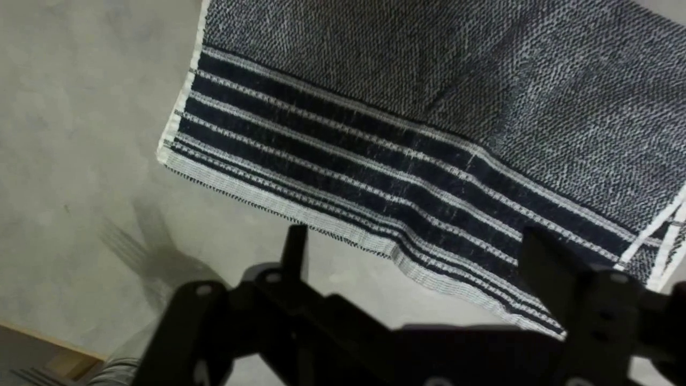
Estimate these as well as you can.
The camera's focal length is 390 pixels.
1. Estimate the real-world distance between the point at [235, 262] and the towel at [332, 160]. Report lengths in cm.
14.0 cm
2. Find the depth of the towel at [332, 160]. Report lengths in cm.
34.1 cm
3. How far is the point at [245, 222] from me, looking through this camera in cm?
37.0 cm
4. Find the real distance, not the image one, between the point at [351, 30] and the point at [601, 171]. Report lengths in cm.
23.0 cm
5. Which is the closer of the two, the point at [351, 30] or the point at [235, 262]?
the point at [351, 30]
